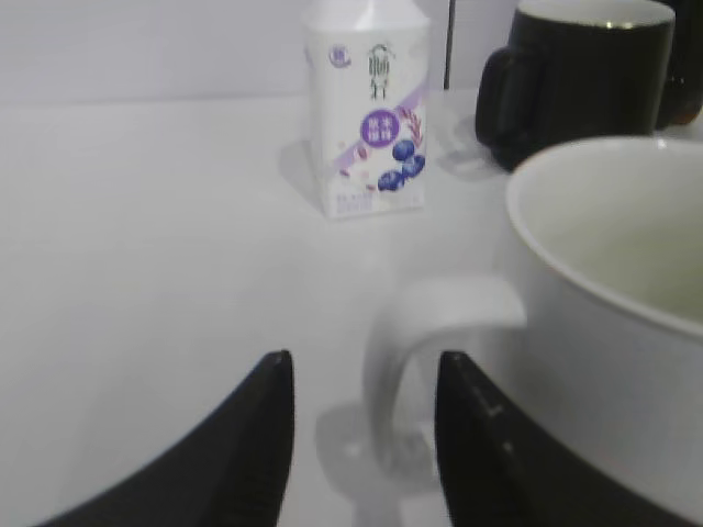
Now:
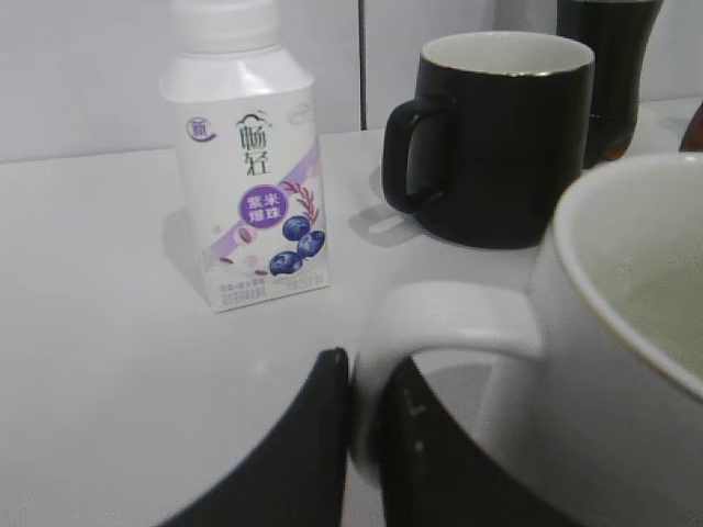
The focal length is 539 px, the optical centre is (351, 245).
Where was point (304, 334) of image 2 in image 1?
[405, 239]
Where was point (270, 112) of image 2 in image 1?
[395, 44]
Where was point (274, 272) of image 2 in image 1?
[380, 188]
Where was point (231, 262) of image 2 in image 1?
[348, 176]
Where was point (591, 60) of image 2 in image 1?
[671, 19]
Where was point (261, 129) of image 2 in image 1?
[387, 59]
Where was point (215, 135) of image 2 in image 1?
[350, 62]
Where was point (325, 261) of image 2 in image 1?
[422, 185]
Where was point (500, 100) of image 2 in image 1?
[588, 49]
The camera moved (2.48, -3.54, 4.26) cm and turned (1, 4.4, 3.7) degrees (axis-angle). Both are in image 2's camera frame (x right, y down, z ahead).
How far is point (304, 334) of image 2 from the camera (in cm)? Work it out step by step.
Same point in image 1: (405, 239)
Lens distortion: small
With the camera's turn undone = (405, 239) rotated by (-1, -4.4, -3.7) degrees = (363, 246)
Shift in y = 246 - 334 = -88 px
Pixels from centre = 246 - 245 = 1 px
Depth = (focal length × move down - pixels from centre × move ahead) / shift = (539 × (-3.54) - 1 × 4.26) / (-88) = (-1908.06 - 4.26) / (-88) = -1912.32 / (-88) = 21.7 cm
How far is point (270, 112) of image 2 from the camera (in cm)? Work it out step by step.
Same point in image 1: (395, 44)
Lens distortion: small
With the camera's turn undone = (395, 44) rotated by (-1, -4.4, -3.7) degrees = (341, 54)
Shift in x = 341 - 270 = 71 px
Pixels from centre = 341 - 351 = -10 px
Depth = (focal length × move right - pixels from centre × move ahead) / shift = (539 × 2.48 - (-10) × 4.26) / 71 = (1336.72 - (-42.6)) / 71 = 1379.32 / 71 = 19.4 cm
